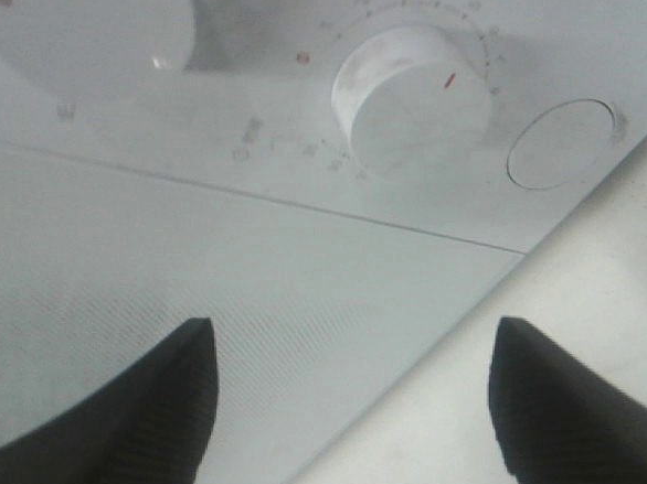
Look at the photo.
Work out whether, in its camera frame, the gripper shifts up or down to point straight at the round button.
up

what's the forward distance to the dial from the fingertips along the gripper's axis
0.027 m

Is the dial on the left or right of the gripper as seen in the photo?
right

